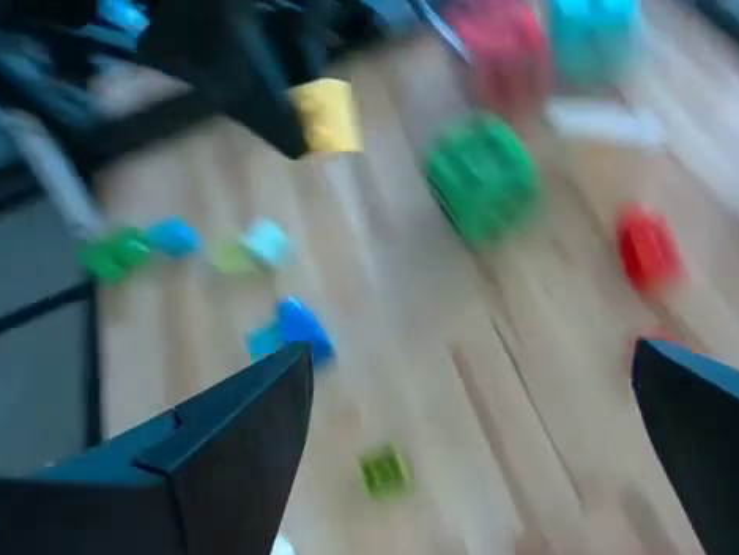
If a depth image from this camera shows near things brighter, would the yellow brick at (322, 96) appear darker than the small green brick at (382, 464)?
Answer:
no
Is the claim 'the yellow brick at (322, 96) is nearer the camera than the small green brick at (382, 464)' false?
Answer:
no
